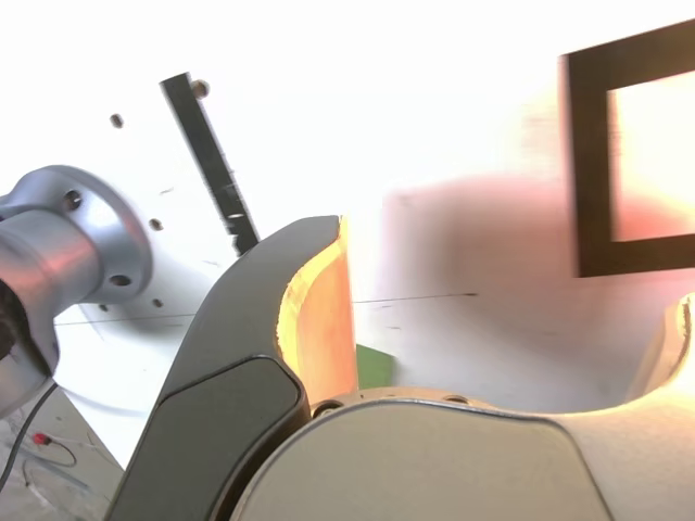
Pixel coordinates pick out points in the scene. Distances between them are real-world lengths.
**Calculate the distance from the point at (674, 300) to the point at (138, 297). Use a full sentence.**
Going straight from the point at (674, 300) to the point at (138, 297) covers 340mm.

**Let me know whether the point at (55, 355) is farther from the camera than 100mm. Reply YES or NO.**
YES.

**Which has the larger depth value, the point at (662, 278) or the point at (86, 441)? Use a full sentence.**
Seen from the camera, of the point at (662, 278) and the point at (86, 441) the further one is the point at (86, 441).

**What is the Euclidean distance between the point at (662, 278) and the point at (393, 252)? Use a full sentence.**
As the crow flies, the point at (662, 278) to the point at (393, 252) is 132mm.

